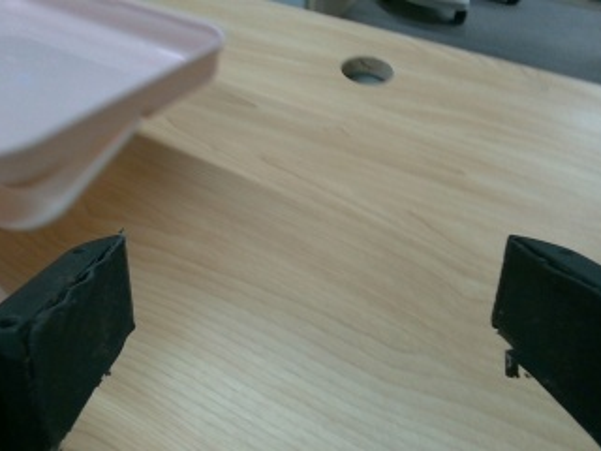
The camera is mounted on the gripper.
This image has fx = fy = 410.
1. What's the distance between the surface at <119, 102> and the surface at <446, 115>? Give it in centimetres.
That's roughly 28.0 centimetres.
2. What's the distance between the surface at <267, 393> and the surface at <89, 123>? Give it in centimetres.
That's roughly 15.1 centimetres.
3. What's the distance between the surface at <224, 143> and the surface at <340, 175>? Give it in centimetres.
That's roughly 9.5 centimetres.
